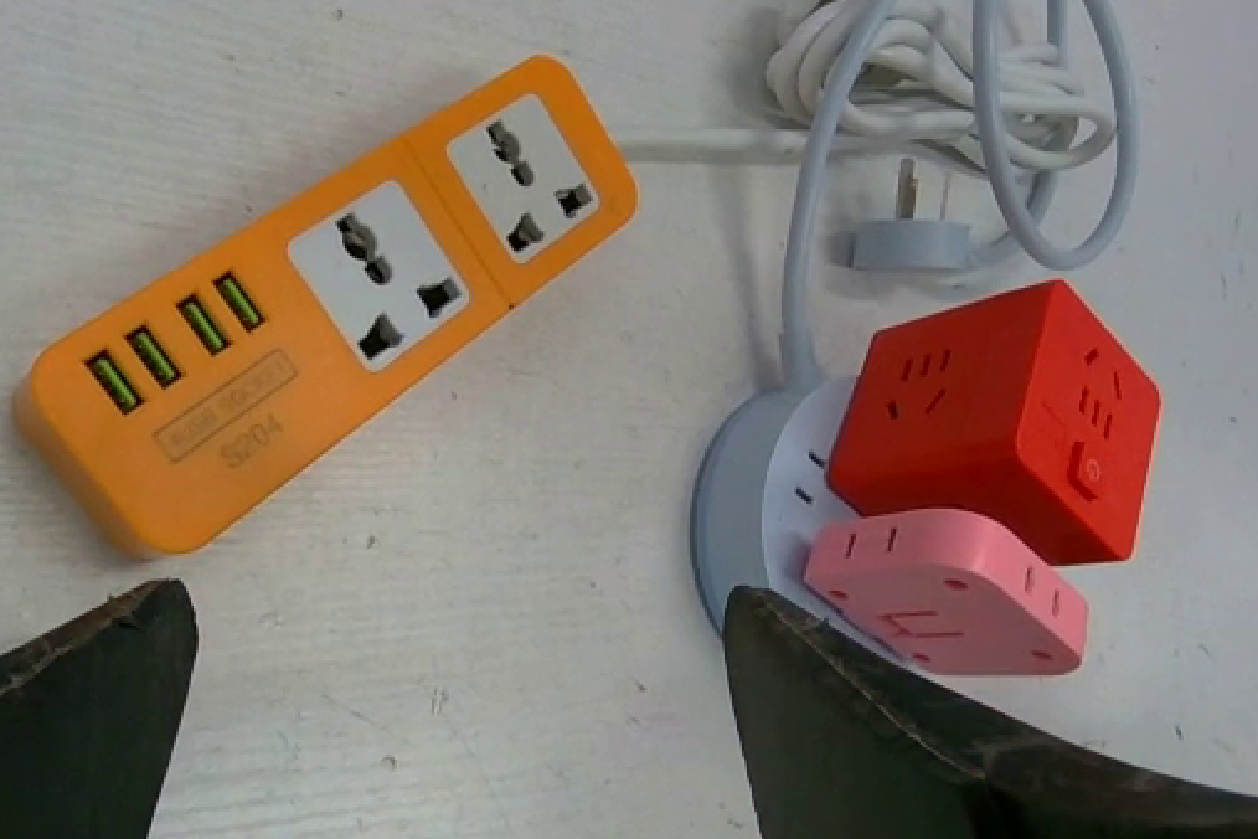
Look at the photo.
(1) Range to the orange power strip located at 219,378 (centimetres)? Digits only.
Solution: 20.0
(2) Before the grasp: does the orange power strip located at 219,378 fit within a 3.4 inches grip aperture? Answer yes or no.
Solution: Yes.
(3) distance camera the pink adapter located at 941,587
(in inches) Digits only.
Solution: 9.7
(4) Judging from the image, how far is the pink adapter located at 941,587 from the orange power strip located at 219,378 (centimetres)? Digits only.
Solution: 18.3
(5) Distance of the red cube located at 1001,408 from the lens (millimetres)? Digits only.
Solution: 249
